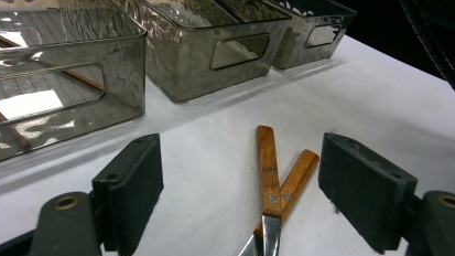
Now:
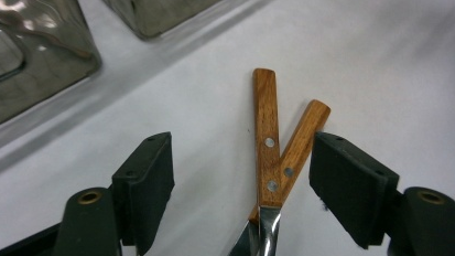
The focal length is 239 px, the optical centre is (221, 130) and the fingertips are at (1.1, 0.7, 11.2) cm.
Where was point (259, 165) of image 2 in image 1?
[262, 185]
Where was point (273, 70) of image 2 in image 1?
[272, 127]
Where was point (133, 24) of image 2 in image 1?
[171, 92]
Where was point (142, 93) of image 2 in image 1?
[171, 134]
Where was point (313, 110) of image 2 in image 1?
[305, 156]
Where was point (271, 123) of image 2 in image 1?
[271, 158]
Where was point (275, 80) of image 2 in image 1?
[273, 132]
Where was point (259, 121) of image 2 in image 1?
[261, 157]
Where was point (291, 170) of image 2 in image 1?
[289, 196]
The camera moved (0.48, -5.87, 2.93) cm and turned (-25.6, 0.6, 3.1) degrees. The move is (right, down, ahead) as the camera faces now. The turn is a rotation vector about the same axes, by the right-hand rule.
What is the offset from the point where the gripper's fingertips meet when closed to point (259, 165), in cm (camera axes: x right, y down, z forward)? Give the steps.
Same point in image 1: (262, 185)
Lens distortion: small
Without the rotation = (262, 185) rotated by (25.6, -0.6, -3.1) degrees = (259, 74)
Shift in y = 74 − 165 = -91 px
Pixels from centre = 74 − 130 = -56 px
Depth = (focal length × move down − pixels from centre × move ahead) ÷ shift = (239 × (-5.87) − (-56) × 2.93) ÷ (-91) = (-1402.93 − (-164.08)) ÷ (-91) = -1238.85 ÷ (-91) = 13.6 cm
Right of the camera = (x − centre x) × depth ÷ focal length = (259 − 221) × 13.6 ÷ 239 = 2.2 cm
Down from the camera = (y − centre y) × depth ÷ focal length = (165 − 130) × 13.6 ÷ 239 = 2.0 cm
From the fingertips = (right, down, depth) − fingertips = (2.2, 2.0, 13.6) − (1.1, 0.7, 11.2) = (1.1, 1.3, 2.4) cm
Is that point where the fingertips would close? no
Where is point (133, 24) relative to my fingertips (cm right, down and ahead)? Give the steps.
Same point in image 1: (171, 92)
Lens distortion: small
Without the rotation = (171, 92) rotated by (25.6, -0.6, -3.1) degrees = (153, -32)
Shift in y = -32 − 24 = -56 px
Pixels from centre = -32 − 130 = -162 px
Depth = (focal length × move down − pixels from centre × move ahead) ÷ shift = (239 × (-5.87) − (-162) × 2.93) ÷ (-56) = (-1402.93 − (-474.66)) ÷ (-56) = -928.27 ÷ (-56) = 16.6 cm
Right of the camera = (x − centre x) × depth ÷ focal length = (133 − 221) × 16.6 ÷ 239 = -6.1 cm
Down from the camera = (y − centre y) × depth ÷ focal length = (24 − 130) × 16.6 ÷ 239 = -7.4 cm
From the fingertips = (right, down, depth) − fingertips = (-6.1, -7.4, 16.6) − (1.1, 0.7, 11.2) = (-7.2, -8.1, 5.4) cm
Is that point where the fingertips would close? no
